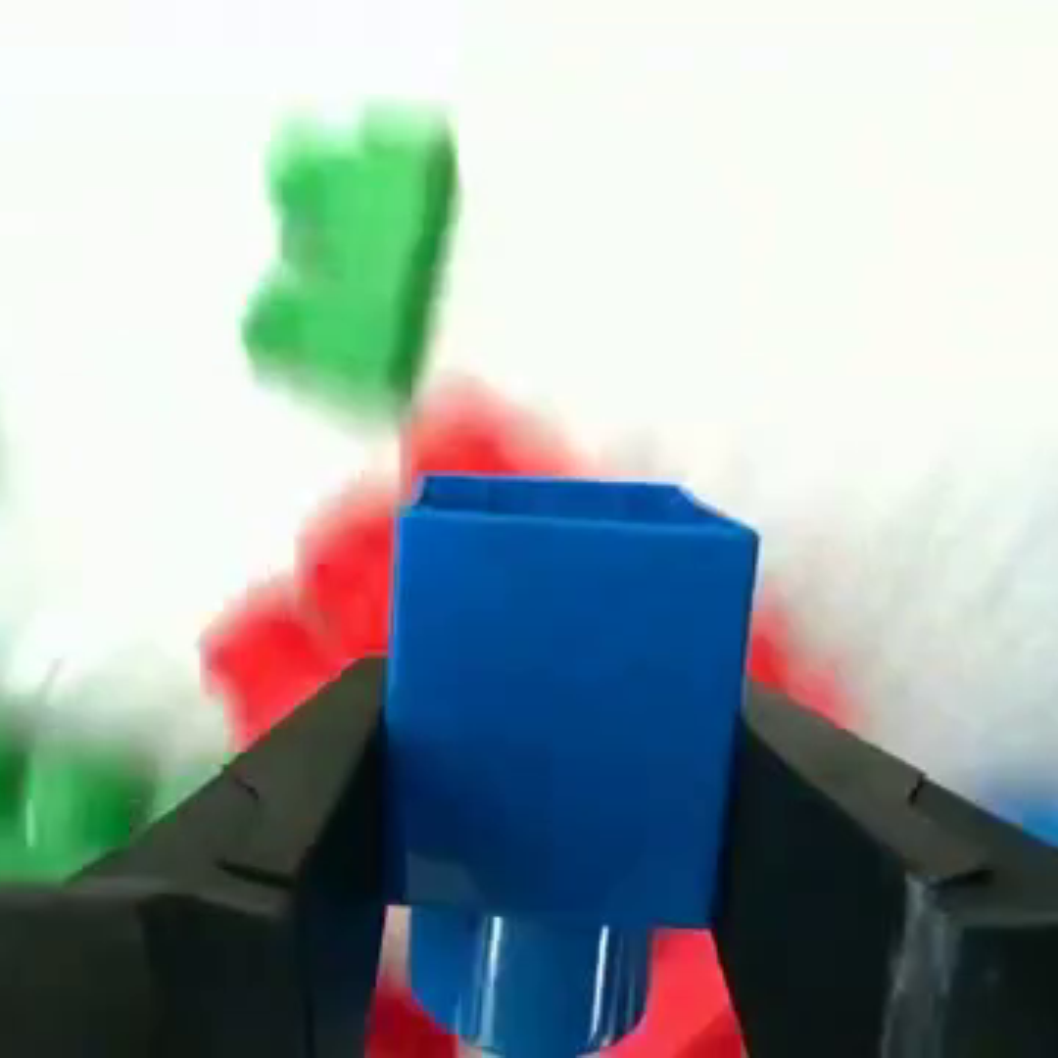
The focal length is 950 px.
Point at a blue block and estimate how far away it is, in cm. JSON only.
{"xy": [571, 706], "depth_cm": 8.3}
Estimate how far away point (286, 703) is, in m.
0.21
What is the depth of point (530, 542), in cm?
8.0
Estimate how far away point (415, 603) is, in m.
0.08
